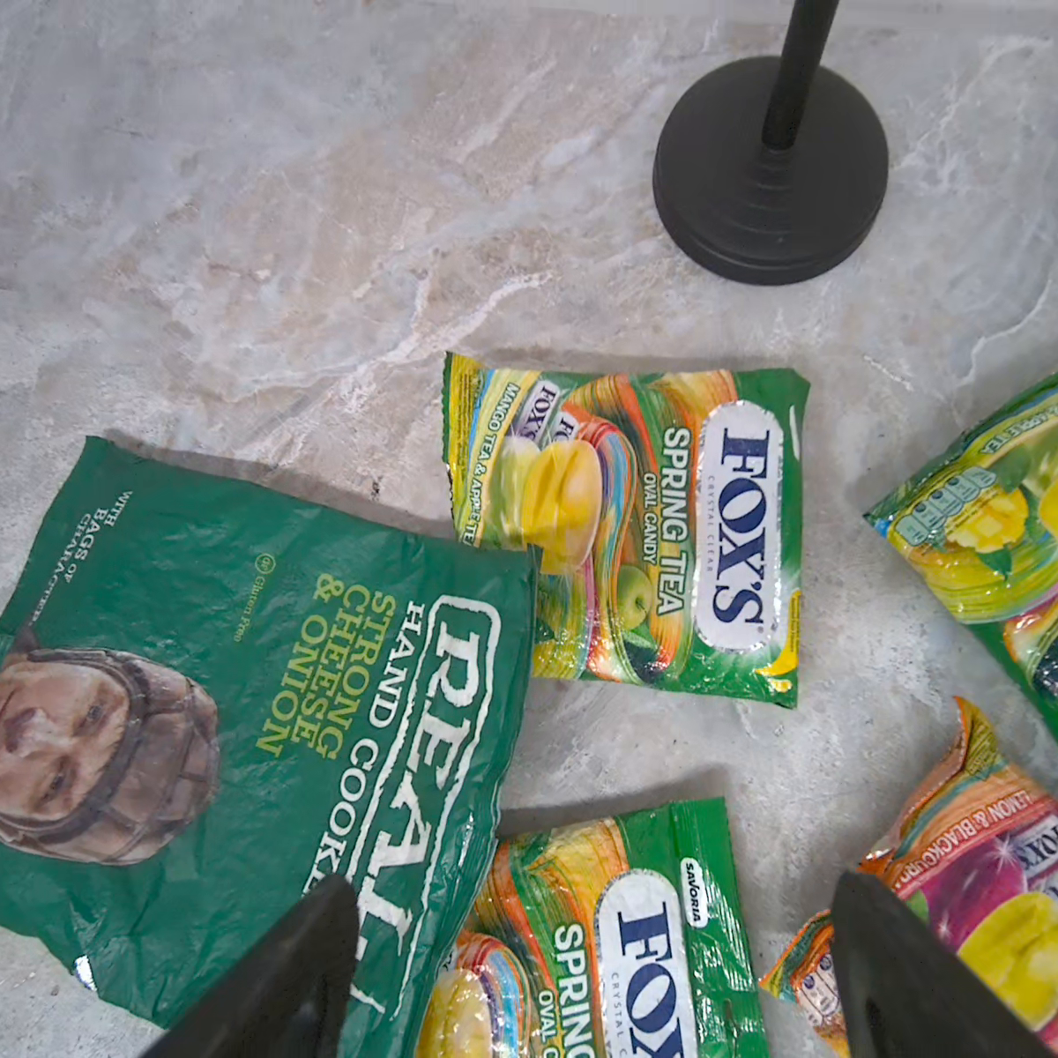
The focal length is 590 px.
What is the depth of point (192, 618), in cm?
25.4
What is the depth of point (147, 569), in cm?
25.7
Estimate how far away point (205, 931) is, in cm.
23.1
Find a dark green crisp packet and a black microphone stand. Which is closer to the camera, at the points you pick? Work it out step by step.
Dark green crisp packet: at (215, 697), depth ≈ 24.8 cm
Black microphone stand: at (771, 175), depth ≈ 28.7 cm
Depths: 24.8 < 28.7
Closer: dark green crisp packet
